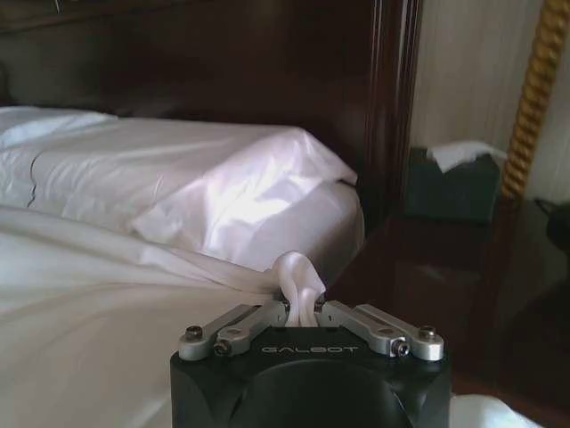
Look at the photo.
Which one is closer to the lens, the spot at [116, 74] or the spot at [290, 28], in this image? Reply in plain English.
The spot at [290, 28], by the look of it.
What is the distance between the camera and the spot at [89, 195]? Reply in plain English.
Roughly 0.614 metres.
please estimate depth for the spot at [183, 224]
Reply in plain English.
Roughly 0.494 metres.
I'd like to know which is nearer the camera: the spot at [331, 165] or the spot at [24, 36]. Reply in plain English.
The spot at [331, 165] sits closer.
